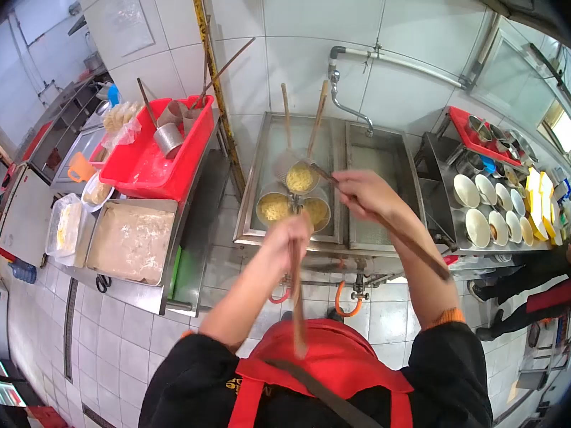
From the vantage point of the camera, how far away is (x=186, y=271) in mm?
856

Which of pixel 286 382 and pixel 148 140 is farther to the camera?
pixel 148 140

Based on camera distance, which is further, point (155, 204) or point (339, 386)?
point (155, 204)

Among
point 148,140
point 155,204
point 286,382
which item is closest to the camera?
point 286,382

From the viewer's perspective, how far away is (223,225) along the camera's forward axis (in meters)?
1.582

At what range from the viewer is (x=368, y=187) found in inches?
12.44

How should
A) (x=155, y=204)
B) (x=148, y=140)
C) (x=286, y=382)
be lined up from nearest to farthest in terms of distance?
(x=286, y=382)
(x=155, y=204)
(x=148, y=140)

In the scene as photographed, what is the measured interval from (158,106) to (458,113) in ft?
4.172

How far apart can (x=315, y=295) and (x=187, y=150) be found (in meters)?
1.109

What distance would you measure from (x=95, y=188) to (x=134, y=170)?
0.635 ft

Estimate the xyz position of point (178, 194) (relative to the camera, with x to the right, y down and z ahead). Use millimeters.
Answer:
(-339, -61, 639)

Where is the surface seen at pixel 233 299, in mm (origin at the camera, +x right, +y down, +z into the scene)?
(-87, 145, 347)

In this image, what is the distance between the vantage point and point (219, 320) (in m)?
0.339

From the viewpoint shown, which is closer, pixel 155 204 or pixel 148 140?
pixel 155 204

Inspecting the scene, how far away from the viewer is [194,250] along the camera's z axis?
0.894 m

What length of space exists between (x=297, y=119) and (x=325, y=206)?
401mm

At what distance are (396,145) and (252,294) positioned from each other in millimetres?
925

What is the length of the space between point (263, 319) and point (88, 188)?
1.233m

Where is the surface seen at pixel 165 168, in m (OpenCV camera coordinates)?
(-0.458, -0.174, 0.739)

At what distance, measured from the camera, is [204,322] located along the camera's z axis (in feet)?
1.156

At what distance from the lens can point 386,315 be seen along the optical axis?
130.8cm

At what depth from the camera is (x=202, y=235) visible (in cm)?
92.2

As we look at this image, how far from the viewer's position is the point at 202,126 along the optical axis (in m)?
0.682
